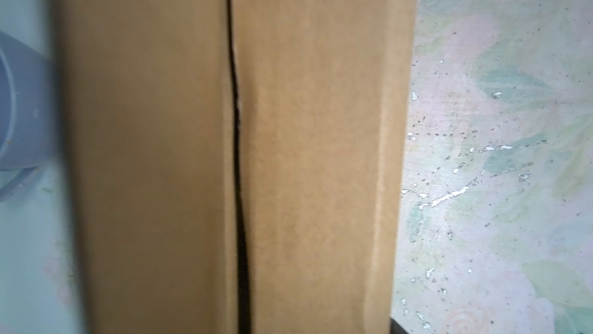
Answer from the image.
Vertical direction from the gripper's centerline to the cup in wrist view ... up
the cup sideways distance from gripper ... left by 0.21 m
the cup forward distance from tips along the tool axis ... 0.13 m
